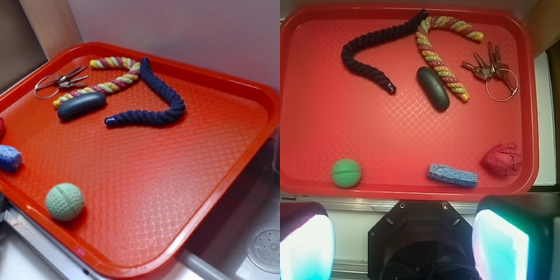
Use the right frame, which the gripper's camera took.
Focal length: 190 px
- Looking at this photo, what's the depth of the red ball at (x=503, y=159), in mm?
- 269mm
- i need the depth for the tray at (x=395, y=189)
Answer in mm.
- 263mm
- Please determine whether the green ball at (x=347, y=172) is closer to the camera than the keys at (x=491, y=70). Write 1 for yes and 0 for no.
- 1
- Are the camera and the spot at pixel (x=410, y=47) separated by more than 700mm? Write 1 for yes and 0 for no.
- 0
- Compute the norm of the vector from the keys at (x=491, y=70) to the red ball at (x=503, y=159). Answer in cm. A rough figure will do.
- 14cm
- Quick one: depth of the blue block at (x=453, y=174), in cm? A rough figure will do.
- 26cm
